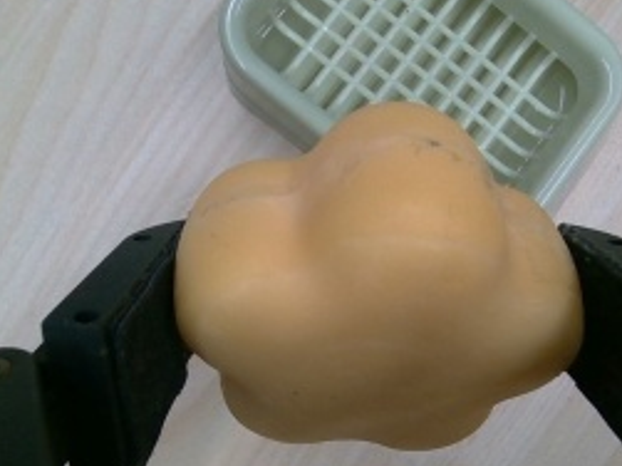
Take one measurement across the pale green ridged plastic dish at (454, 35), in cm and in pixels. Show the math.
Real size: about 12.8 cm
Opposite edges: (223, 9), (615, 107)
Apparent size = sqrt((615 - 223)^2 + (107 - 9)^2) = 404 px
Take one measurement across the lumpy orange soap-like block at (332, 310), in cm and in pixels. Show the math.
Real size: about 6.0 cm
Opposite edges: (217, 368), (539, 207)
Apparent size = sqrt((539 - 217)^2 + (368 - 207)^2) = 360 px
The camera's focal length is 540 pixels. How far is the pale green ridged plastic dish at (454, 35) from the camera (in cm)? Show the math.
Depth = focal length * real size / apparent size = 540 * 12.8 / 404 = 17.1 cm
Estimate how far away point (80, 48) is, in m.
0.193
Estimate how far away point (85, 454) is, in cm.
7.3
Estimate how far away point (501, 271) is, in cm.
7.5
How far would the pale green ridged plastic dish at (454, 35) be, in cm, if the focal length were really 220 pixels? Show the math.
Depth = focal length * real size / apparent size = 220 * 12.8 / 404 = 7.0 cm
